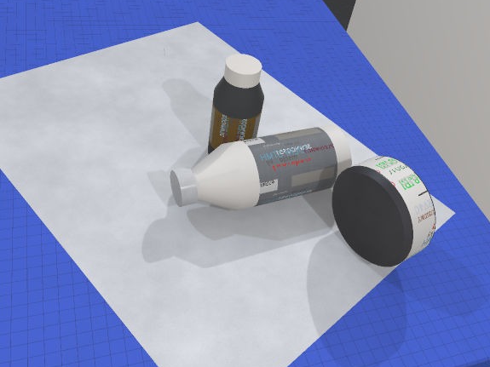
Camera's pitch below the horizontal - 46°
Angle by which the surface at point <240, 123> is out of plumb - 0°
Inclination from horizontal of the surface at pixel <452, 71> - 90°
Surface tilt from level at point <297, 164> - 44°
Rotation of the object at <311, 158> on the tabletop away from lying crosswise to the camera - 23°
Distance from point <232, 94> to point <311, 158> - 8.4 cm
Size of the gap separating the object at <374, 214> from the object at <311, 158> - 0.9 cm
